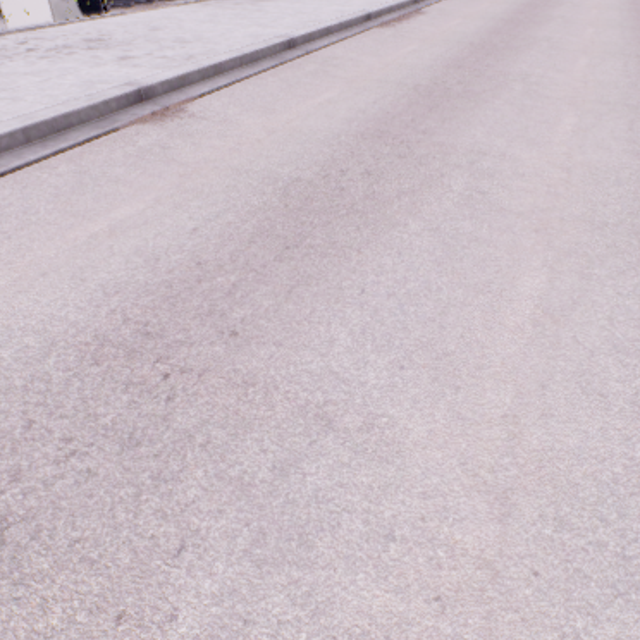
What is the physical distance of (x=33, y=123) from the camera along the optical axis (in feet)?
23.0

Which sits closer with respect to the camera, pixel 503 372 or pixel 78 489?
pixel 78 489

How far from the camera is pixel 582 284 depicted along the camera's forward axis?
4.16 metres

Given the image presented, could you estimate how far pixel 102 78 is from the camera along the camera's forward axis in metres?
9.07

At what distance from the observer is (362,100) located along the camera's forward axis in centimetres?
902

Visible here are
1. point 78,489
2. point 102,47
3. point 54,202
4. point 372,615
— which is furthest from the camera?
point 102,47

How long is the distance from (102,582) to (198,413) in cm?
103

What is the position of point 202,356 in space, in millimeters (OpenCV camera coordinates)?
(-728, 252, 3537)

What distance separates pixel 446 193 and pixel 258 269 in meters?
2.38

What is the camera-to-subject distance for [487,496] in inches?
99.4

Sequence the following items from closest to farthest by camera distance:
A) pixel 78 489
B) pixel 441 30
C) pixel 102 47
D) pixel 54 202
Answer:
pixel 78 489 < pixel 54 202 < pixel 102 47 < pixel 441 30

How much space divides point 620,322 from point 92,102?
7058mm

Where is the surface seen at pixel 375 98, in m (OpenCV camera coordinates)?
(0.93, -3.46, 9.11)

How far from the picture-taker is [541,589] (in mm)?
2117

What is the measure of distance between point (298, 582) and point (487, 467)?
1109mm

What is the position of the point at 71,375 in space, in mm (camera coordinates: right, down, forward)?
(-1476, 356, 3423)

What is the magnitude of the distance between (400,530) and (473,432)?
767 mm

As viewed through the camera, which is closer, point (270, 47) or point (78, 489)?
point (78, 489)

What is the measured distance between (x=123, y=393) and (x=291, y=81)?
8264mm

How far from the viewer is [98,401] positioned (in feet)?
10.5

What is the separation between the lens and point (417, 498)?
254 centimetres

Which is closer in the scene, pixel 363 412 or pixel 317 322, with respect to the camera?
pixel 363 412

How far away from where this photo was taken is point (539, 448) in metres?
2.77
